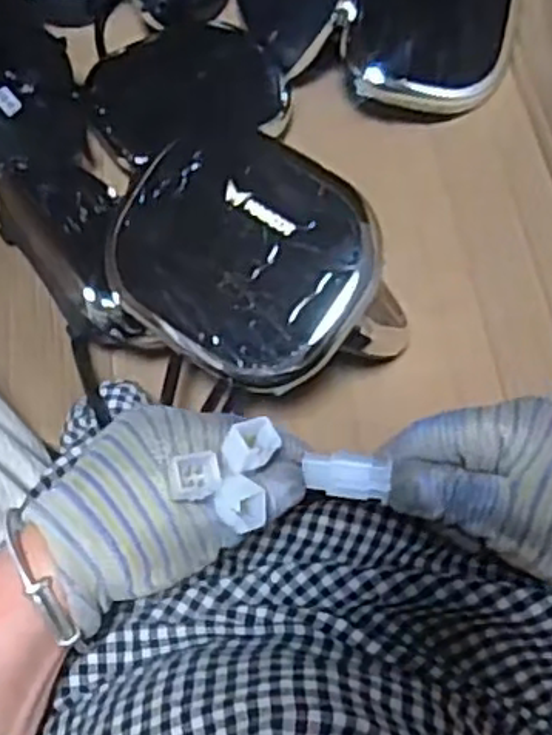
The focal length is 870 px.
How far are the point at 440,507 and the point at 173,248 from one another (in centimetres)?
20.5

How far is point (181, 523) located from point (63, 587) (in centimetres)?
5.4

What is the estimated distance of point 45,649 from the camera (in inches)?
13.10

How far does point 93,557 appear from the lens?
33.4 cm

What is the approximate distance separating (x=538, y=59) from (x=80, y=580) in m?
0.503

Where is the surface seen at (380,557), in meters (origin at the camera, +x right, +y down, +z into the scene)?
(0.053, 0.102, 0.458)

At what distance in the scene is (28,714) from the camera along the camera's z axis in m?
0.330

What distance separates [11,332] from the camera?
1.608 feet

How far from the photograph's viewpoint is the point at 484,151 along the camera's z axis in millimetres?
657

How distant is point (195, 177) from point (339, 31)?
258 millimetres

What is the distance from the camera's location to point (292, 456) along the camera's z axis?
37.7 centimetres

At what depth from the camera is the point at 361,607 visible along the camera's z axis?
0.413m

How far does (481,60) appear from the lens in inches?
26.29

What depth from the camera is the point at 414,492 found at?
1.199 ft

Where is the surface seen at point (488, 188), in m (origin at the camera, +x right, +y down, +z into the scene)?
(0.138, -0.115, 0.640)

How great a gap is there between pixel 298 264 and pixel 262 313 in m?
0.030

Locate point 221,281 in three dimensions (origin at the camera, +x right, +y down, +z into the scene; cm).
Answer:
(-3.1, -4.3, 46.7)
